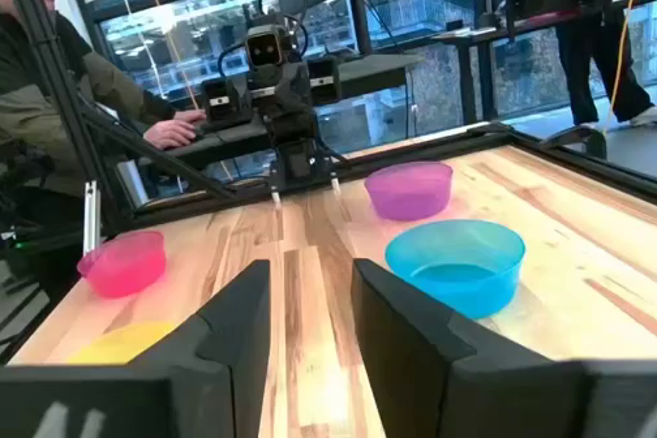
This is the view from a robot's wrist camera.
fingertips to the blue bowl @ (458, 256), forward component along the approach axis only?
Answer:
0.292 m.
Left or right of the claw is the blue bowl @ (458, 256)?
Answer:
Right.
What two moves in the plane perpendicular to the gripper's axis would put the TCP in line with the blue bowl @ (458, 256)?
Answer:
Right: 0.175 m, down: 0.146 m.
